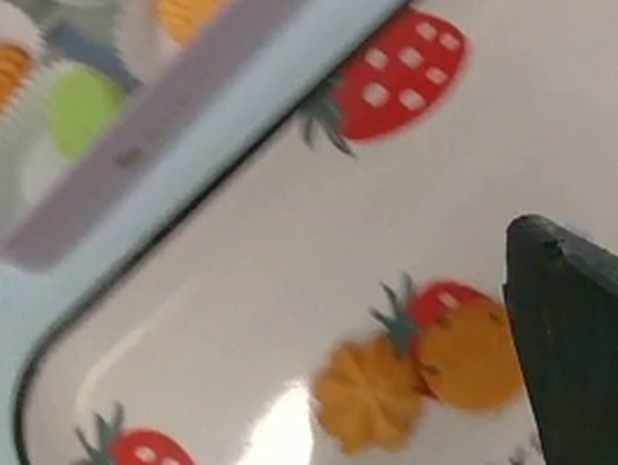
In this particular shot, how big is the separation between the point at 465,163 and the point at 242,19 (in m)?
0.11

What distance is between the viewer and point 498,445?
35.3 cm

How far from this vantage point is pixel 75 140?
15.41 inches

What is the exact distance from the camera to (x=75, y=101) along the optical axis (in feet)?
1.28

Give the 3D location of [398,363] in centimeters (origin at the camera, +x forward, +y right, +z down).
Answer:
(36.0, 3.4, 4.9)

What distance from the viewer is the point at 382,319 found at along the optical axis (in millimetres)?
369

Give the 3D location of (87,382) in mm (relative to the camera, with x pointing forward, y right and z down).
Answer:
(379, -92, 61)

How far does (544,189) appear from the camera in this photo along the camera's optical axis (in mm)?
371

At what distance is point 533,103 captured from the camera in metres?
0.38

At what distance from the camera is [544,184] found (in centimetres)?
37.1

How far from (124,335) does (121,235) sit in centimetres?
4.4

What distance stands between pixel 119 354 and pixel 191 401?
0.120 ft

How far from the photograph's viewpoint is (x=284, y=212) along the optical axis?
385 millimetres

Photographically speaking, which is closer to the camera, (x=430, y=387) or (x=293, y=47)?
(x=430, y=387)

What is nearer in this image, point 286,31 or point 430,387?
point 430,387

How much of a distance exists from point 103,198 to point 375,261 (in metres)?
0.12

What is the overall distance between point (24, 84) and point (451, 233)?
0.637ft

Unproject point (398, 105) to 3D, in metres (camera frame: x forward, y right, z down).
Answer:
(0.388, 0.038, -0.054)

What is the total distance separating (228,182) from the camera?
0.38 m

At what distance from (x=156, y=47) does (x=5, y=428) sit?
17.6 cm
